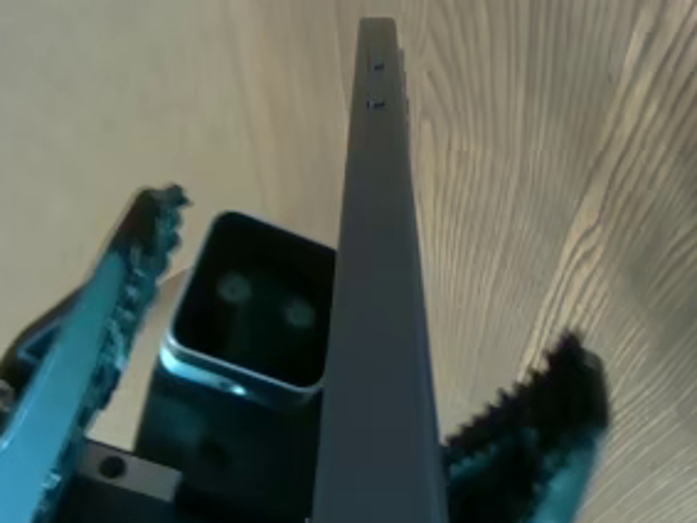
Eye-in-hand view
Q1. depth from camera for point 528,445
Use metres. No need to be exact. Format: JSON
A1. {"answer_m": 0.13}

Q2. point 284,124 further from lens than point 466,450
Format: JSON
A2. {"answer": true}

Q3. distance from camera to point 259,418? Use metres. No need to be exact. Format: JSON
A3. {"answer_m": 0.18}

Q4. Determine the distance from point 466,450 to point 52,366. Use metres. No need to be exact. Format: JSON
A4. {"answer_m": 0.08}

